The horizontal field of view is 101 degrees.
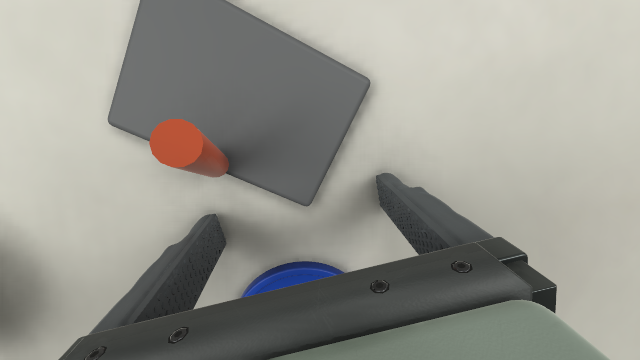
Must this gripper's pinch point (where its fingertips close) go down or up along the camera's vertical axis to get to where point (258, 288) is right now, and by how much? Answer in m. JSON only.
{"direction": "down", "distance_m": 0.057}

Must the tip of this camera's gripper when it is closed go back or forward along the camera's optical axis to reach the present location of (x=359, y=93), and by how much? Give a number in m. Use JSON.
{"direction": "back", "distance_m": 0.027}

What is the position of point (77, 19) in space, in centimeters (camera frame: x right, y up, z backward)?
(-13.2, 8.7, -14.5)

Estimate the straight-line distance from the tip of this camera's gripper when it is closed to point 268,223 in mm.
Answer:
25

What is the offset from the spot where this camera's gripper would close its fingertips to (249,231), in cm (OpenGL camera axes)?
(-3.6, -1.6, -0.3)

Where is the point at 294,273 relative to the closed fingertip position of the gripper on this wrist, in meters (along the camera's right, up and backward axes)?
(-0.004, -0.046, -0.005)

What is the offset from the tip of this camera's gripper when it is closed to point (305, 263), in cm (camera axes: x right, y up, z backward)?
(0.3, -4.1, -1.0)

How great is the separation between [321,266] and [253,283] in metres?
0.051

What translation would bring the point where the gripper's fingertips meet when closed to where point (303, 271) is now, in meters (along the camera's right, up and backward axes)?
(0.002, -0.045, -0.005)

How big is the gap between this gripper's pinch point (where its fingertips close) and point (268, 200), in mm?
23

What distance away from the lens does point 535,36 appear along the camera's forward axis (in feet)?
0.542

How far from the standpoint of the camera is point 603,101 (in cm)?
18.0

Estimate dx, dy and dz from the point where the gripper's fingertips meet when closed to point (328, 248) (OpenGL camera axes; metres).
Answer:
(0.020, -0.030, -0.012)

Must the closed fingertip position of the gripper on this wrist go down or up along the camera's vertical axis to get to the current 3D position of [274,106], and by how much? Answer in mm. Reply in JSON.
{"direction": "up", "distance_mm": 64}

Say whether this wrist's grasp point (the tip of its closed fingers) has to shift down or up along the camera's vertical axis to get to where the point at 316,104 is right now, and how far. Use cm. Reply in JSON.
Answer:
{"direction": "up", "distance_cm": 6.5}

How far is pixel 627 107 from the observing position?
0.600 feet

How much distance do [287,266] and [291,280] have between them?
0.011 m

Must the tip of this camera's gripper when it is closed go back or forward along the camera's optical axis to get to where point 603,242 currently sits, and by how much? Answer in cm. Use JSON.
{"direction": "forward", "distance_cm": 3.0}

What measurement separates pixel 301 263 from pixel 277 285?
0.077ft

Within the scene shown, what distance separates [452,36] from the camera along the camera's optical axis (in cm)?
16.2
